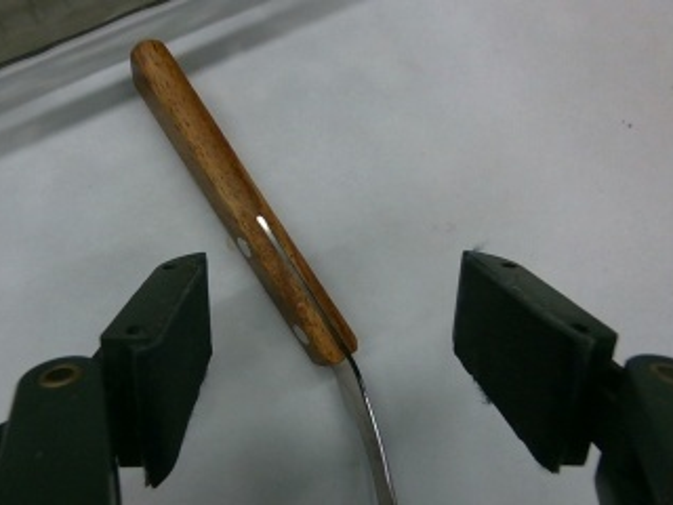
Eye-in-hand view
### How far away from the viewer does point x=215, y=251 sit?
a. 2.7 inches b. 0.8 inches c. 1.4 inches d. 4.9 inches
d. 4.9 inches

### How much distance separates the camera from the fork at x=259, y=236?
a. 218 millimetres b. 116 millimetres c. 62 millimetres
b. 116 millimetres

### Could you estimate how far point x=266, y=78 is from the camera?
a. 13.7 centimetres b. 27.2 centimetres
a. 13.7 centimetres

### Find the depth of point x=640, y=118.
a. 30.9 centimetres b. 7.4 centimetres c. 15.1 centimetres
c. 15.1 centimetres

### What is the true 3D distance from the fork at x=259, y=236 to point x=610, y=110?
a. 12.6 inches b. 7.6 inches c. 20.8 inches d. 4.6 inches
d. 4.6 inches

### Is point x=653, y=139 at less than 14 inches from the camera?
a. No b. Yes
b. Yes

